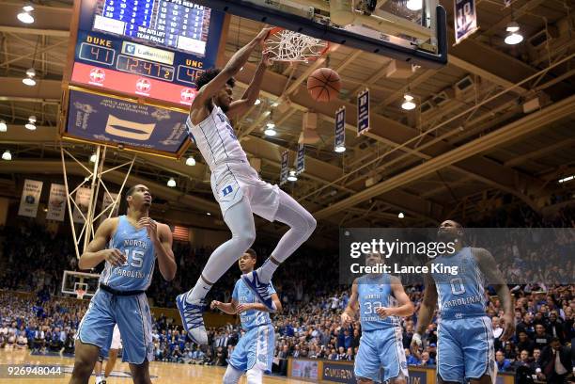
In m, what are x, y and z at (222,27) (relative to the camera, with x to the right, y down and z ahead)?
(-1.19, -2.99, 9.88)

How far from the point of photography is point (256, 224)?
113ft

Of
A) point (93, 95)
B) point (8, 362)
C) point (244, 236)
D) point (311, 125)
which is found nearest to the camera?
point (244, 236)

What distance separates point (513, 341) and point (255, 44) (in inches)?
418

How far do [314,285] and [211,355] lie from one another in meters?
10.4

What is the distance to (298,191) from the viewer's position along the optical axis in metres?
27.8

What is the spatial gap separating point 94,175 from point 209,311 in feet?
71.1

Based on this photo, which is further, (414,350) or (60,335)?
(60,335)

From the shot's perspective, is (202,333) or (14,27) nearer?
(202,333)

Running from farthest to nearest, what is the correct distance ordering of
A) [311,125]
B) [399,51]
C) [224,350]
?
[224,350] → [311,125] → [399,51]

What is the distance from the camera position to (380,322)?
265 inches

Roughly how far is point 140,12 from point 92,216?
5269 mm

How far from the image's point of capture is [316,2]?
184 inches

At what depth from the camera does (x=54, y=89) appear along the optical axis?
18531 mm

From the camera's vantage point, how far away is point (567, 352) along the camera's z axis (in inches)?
391

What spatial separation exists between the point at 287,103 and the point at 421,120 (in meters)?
5.10

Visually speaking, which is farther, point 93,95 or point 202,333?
point 93,95

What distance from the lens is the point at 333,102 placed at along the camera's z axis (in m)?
17.4

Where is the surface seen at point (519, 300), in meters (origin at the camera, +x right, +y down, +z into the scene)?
(5.82, 2.73, 13.62)

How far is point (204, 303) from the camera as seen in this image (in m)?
3.87

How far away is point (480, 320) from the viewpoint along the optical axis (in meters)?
4.93

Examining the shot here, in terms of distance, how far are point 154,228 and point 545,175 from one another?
2056cm

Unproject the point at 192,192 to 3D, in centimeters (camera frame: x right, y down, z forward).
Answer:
(-578, 3, 3288)
